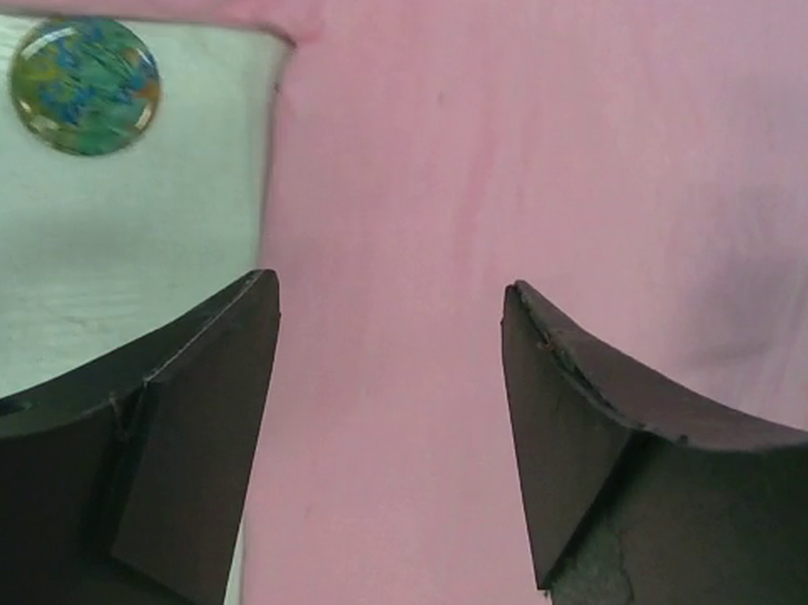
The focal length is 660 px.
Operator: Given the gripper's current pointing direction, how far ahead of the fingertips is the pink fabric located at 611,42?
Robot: 196 millimetres
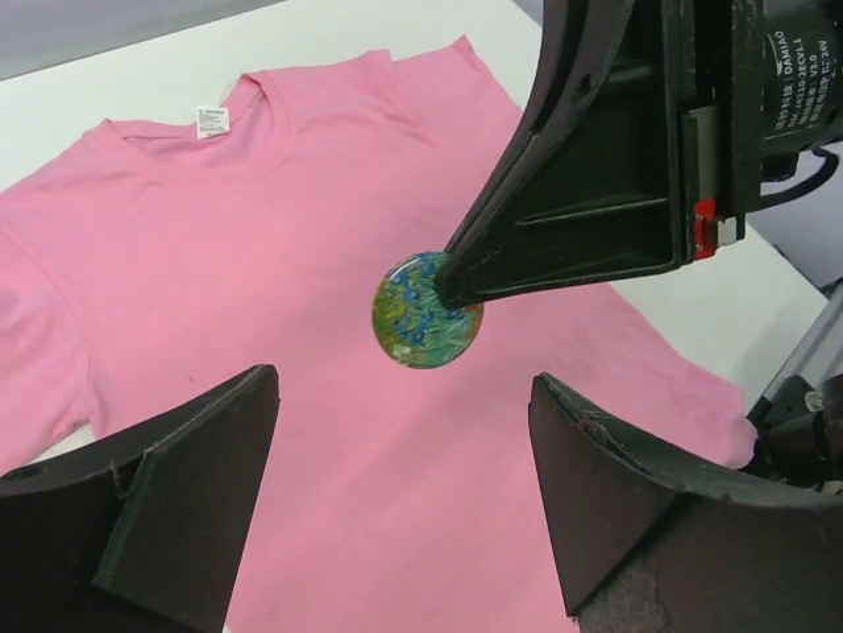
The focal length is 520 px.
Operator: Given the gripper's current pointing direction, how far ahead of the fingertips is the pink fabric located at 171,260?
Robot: 235 millimetres
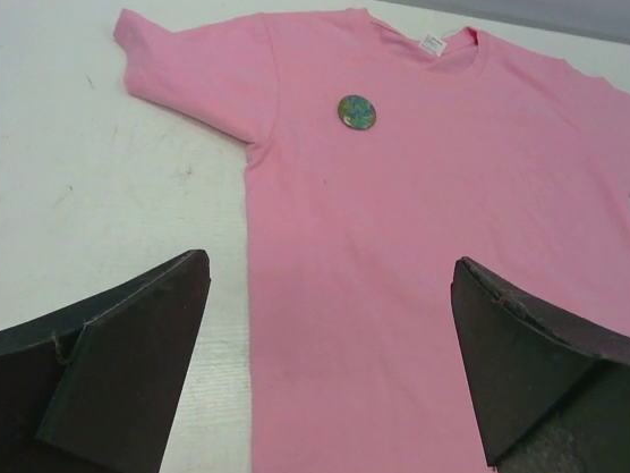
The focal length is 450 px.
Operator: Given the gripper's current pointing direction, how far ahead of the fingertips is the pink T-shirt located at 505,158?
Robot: 295 millimetres
